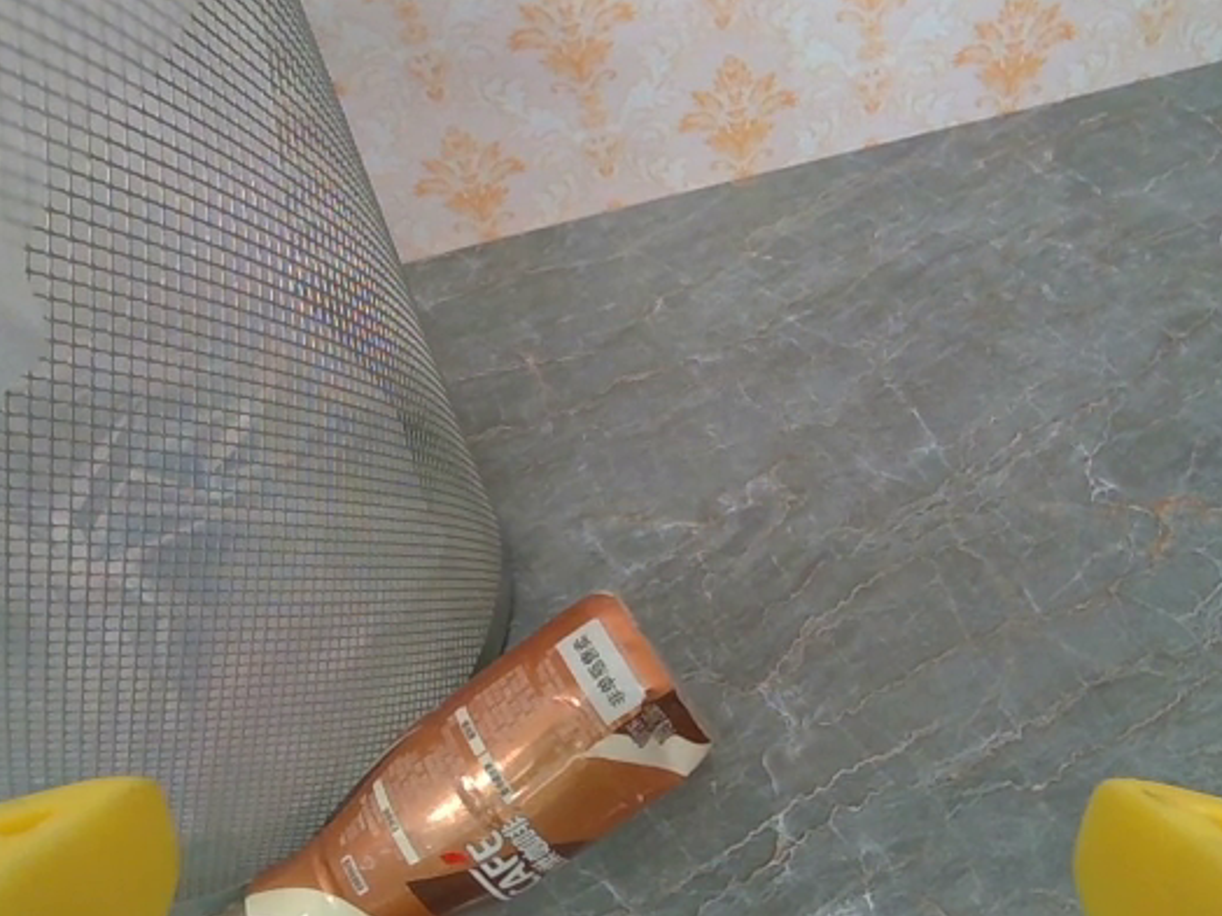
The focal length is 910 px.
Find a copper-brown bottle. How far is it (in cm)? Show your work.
Location: (488, 805)
Opposite edges: (374, 768), (470, 906)
Span in the image = √((470 − 374)² + (906 − 768)²) = 168 px
Real span ≈ 4.6 cm
Distance from the camera = focal length × real span / span in the image = 910 × 4.6 / 168 = 24.9 cm
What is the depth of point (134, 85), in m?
0.15
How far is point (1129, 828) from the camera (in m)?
0.09
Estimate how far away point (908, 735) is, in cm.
28.2
